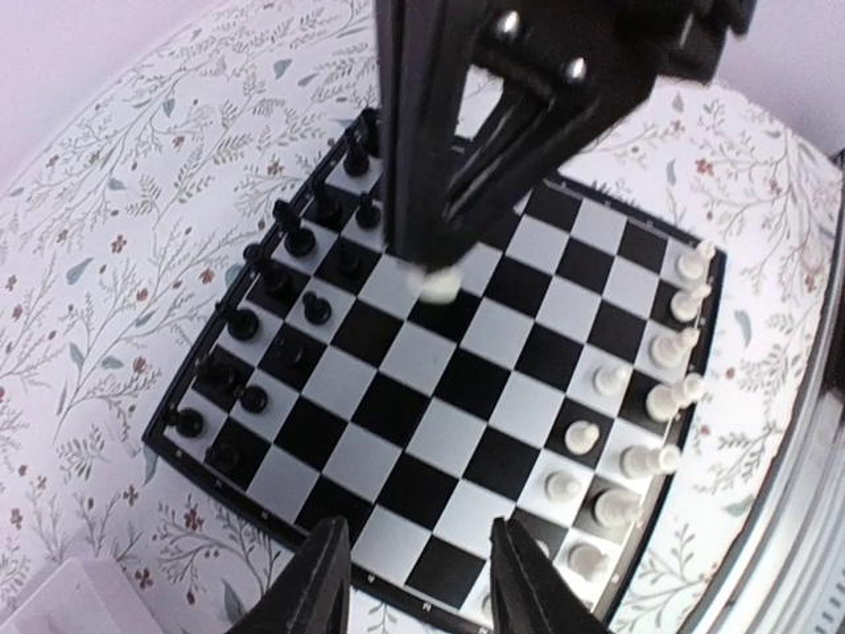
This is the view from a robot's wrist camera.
Q1. Sighting down the gripper, is the white pawn at (582, 435) within 5cm of that line?
A: Yes
B: No
A1. B

Q2. Compute the distance along the gripper's forward axis from the finger tips to the white pawn at (582, 435).
A: 6.6cm
B: 10.5cm
C: 4.2cm
A2. B

